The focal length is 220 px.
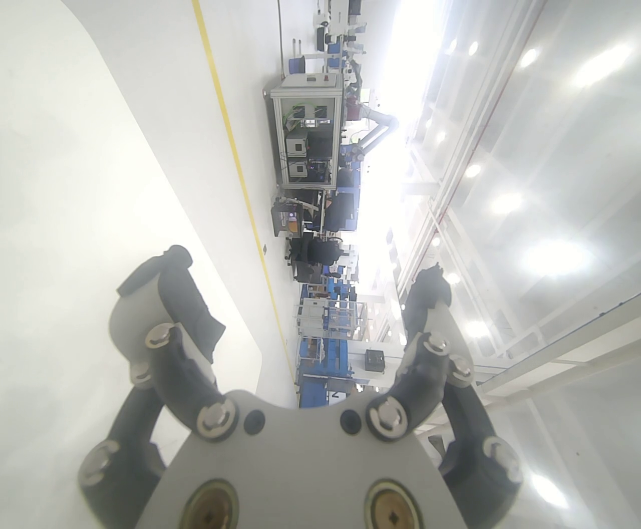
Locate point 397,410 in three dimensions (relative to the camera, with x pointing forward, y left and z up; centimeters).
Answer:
(6.6, -2.6, -4.3)

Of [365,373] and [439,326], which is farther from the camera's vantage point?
[365,373]

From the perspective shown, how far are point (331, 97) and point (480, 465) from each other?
309.4cm

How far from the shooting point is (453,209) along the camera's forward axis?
18.812 feet

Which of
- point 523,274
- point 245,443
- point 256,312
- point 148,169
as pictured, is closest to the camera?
point 245,443

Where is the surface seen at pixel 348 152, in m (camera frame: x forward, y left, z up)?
(3.485, -0.622, 1.728)

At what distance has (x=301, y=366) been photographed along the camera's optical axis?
549.7cm

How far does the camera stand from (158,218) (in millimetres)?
368

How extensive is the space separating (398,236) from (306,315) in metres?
3.880

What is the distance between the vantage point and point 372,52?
5.330 meters

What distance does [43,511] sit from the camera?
21.4 cm

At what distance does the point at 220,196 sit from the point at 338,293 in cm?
462.4

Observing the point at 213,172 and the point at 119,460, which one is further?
the point at 213,172

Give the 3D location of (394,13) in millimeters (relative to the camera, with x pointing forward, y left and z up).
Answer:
(5038, -1948, 5609)

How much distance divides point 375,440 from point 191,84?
6.011 ft

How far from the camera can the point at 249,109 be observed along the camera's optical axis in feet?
7.099

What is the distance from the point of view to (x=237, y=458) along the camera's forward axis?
5.8 cm

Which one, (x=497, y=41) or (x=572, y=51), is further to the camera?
(x=497, y=41)

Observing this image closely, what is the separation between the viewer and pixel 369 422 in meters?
0.064

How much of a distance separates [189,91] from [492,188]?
5574 mm

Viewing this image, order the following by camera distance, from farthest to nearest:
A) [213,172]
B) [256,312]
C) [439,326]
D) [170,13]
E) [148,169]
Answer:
1. [256,312]
2. [213,172]
3. [170,13]
4. [148,169]
5. [439,326]

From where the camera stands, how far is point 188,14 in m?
1.270

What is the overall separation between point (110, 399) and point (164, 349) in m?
0.322
